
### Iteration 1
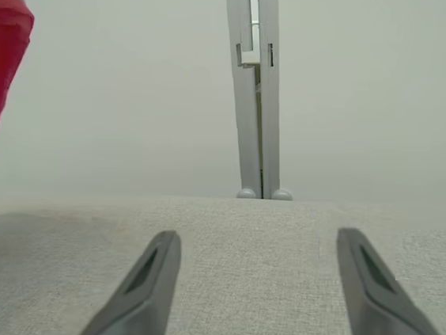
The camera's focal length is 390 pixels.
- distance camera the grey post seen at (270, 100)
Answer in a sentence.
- The grey post seen at (270, 100) appears at a camera distance of 27.1 inches.
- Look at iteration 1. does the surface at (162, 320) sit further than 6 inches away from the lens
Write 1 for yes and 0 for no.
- 0

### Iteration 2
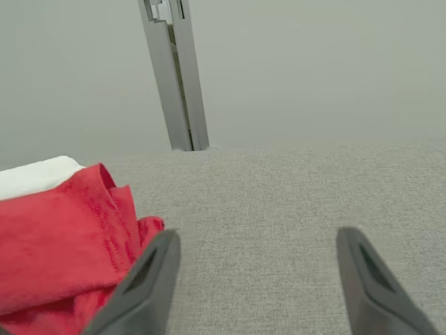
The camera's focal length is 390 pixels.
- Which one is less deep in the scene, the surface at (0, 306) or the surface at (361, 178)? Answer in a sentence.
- Of the surface at (0, 306) and the surface at (361, 178), the camera is closer to the surface at (0, 306).

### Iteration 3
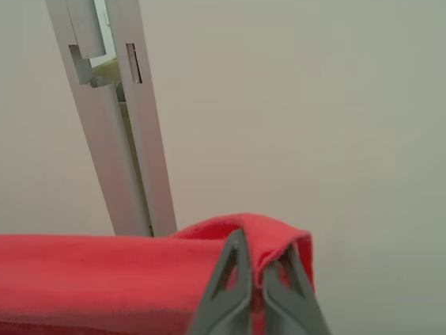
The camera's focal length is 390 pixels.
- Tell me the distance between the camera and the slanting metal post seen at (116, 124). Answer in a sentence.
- The camera sees the slanting metal post seen at (116, 124) at a depth of 15.8 inches.
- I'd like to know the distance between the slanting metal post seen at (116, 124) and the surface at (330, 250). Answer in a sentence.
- The estimated distance from the surface at (330, 250) to the slanting metal post seen at (116, 124) is 10.5 inches.
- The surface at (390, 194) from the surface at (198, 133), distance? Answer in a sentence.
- The real-world distance between the surface at (390, 194) and the surface at (198, 133) is approximately 8.2 inches.
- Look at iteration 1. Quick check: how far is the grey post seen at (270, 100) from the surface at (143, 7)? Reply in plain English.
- Straight-line distance, the grey post seen at (270, 100) to the surface at (143, 7): 10.3 inches.
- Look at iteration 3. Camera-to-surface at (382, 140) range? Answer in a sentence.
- The camera sees the surface at (382, 140) at a depth of 14.7 inches.
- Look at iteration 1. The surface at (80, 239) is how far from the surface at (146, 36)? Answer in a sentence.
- In the real scene, the surface at (146, 36) and the surface at (80, 239) are separated by 17.1 inches, point to point.
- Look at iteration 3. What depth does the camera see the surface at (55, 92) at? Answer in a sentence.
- The depth of the surface at (55, 92) is 15.4 inches.
